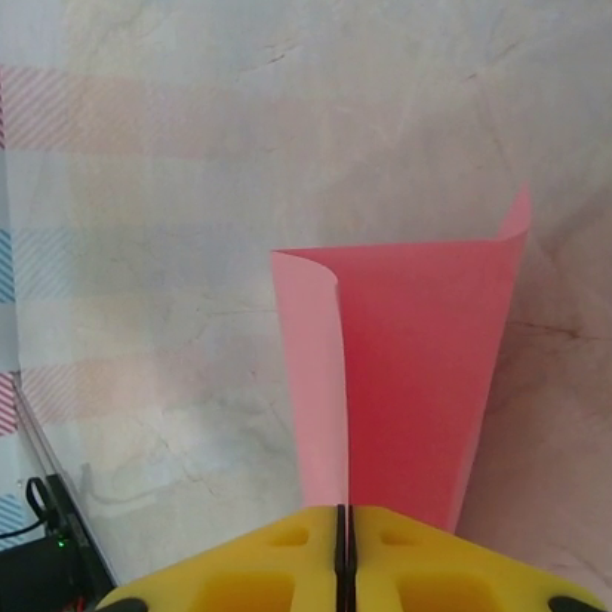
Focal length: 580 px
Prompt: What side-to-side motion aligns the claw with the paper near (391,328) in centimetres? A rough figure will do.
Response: Should be 1 cm to the right.

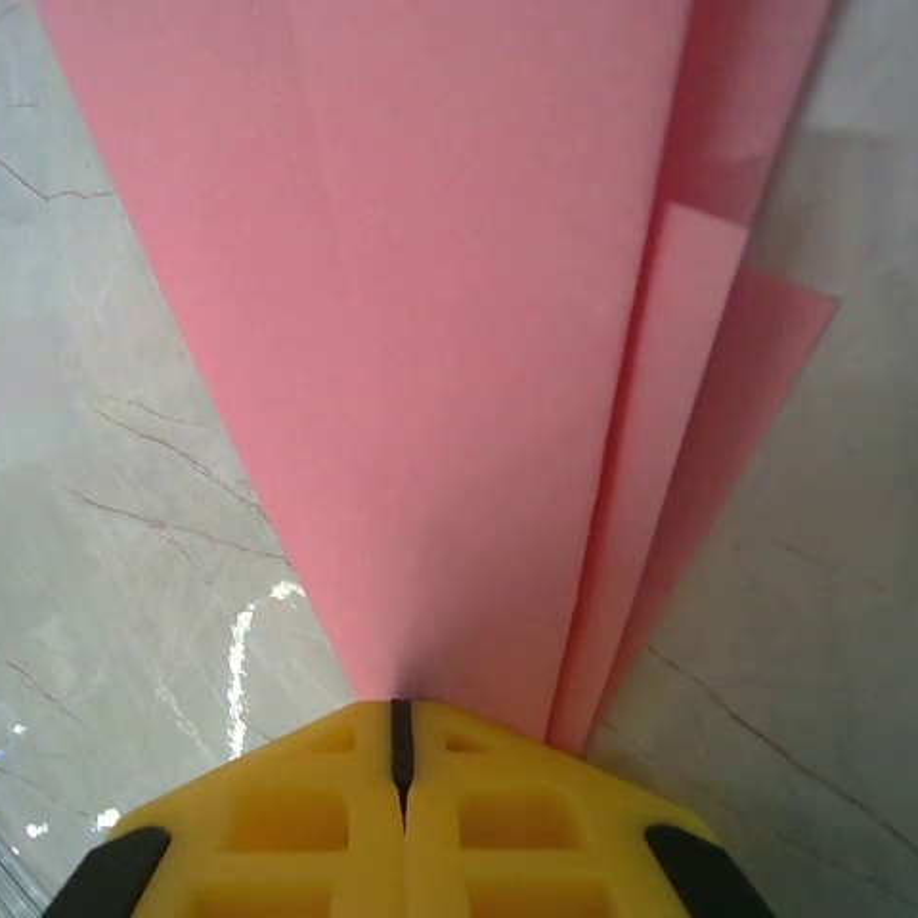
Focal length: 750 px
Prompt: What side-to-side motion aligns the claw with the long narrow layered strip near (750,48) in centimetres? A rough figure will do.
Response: Should be 2 cm to the right.

